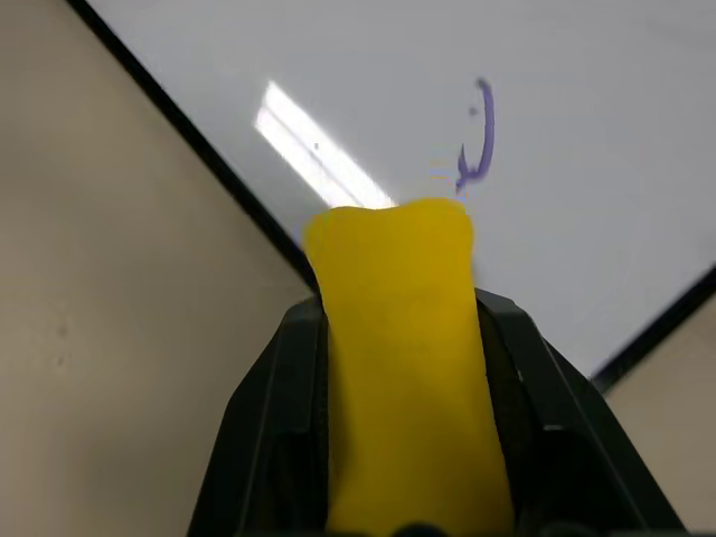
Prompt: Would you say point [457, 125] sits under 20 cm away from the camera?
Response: Yes.

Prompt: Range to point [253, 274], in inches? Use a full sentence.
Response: The z-distance from the camera to point [253, 274] is 4.9 in.

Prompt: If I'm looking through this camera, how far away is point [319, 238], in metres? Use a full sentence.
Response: In camera coordinates, point [319, 238] has a depth of 0.094 m.

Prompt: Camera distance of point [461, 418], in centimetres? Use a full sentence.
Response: Looking through the camera, point [461, 418] is about 7.4 cm away.

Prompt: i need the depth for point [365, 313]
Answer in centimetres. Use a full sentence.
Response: The z-distance from the camera to point [365, 313] is 8.3 cm.

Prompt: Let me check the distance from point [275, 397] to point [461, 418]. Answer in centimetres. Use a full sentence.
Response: Measured in 3D, the distance from point [275, 397] to point [461, 418] is 3.2 cm.

